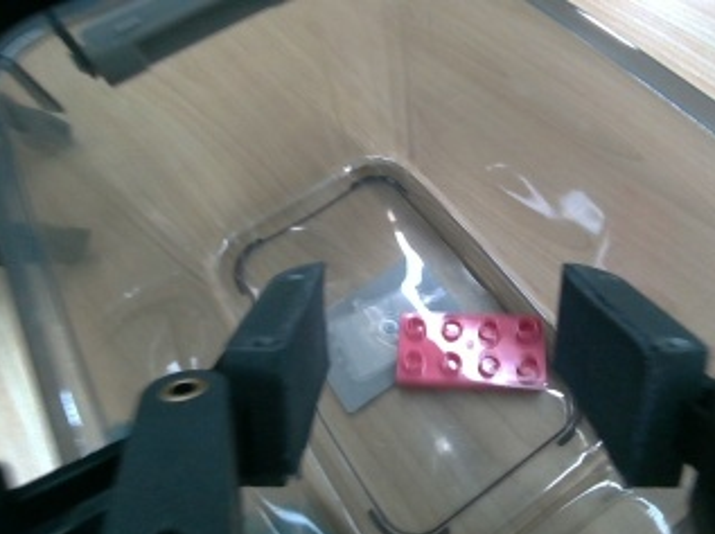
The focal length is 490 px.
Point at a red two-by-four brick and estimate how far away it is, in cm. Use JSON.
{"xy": [472, 352], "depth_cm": 20.9}
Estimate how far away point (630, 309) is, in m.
0.080
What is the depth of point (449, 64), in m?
0.247
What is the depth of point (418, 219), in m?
0.264
